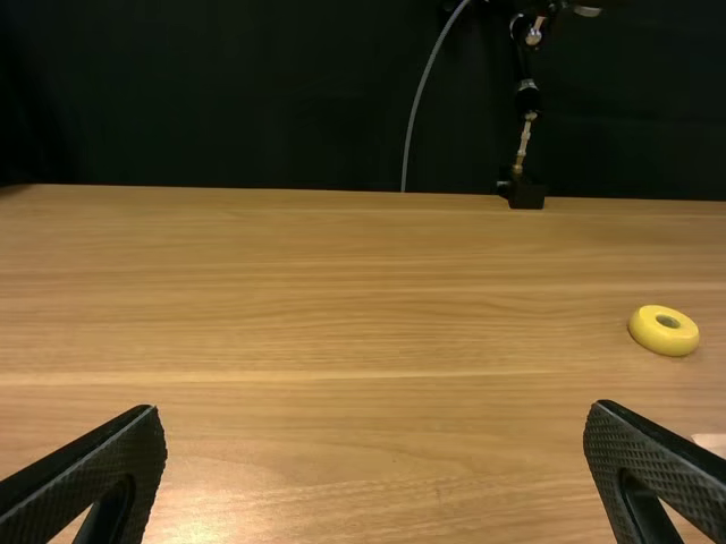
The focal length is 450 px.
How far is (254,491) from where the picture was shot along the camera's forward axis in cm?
23.2

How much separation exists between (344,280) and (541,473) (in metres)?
0.228

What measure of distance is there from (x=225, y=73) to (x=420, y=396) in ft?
1.776

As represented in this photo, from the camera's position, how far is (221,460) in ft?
0.807

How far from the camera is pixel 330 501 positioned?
0.753 ft

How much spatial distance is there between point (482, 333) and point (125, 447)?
31.8 centimetres

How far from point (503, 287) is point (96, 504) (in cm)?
39.4

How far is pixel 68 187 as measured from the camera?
56.5 centimetres

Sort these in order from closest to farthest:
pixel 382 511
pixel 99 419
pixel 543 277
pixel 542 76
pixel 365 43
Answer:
pixel 382 511, pixel 99 419, pixel 543 277, pixel 365 43, pixel 542 76

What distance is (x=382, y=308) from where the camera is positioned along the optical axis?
14.94 inches

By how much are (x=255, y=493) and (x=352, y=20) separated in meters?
0.590

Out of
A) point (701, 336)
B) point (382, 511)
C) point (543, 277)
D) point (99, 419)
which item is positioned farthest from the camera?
point (543, 277)

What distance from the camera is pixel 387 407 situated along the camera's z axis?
286mm

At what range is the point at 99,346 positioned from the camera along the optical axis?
0.318m

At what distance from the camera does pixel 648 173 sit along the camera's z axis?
749mm

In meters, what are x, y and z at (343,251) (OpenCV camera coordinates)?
(-0.025, -0.020, 0.463)

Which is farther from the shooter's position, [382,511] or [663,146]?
[663,146]

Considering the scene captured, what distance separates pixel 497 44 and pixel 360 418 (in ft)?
1.870

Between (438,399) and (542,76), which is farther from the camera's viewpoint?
(542,76)

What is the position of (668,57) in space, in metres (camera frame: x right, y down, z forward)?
(0.452, -0.319, 0.657)

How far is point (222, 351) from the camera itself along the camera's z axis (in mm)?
321

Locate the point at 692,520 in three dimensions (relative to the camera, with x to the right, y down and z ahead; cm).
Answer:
(4.2, 3.3, 5.7)

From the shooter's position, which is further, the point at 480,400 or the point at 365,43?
the point at 365,43
